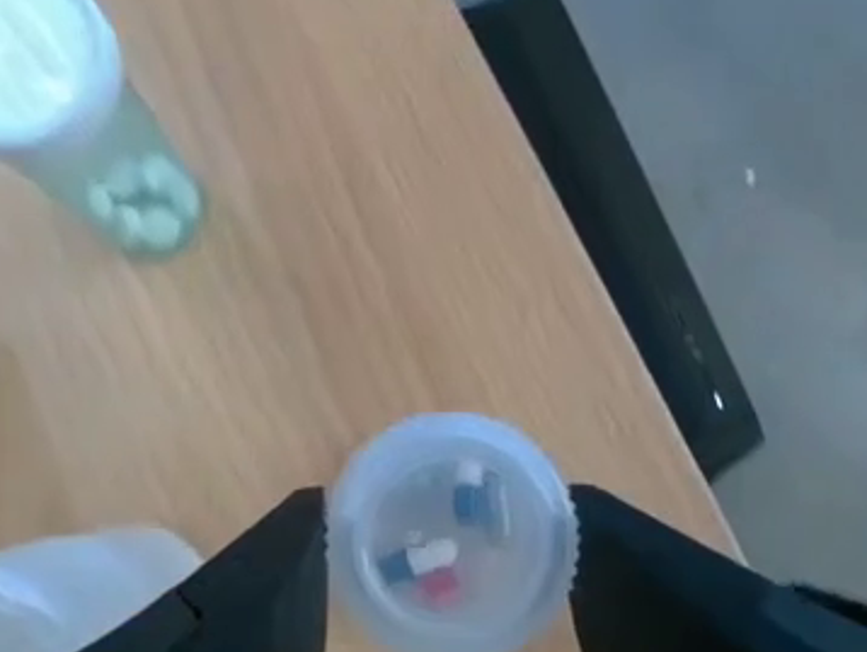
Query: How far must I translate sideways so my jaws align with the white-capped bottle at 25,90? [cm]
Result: 5.8 to the left
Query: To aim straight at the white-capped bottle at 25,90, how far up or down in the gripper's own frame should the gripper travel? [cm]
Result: 5.6 up
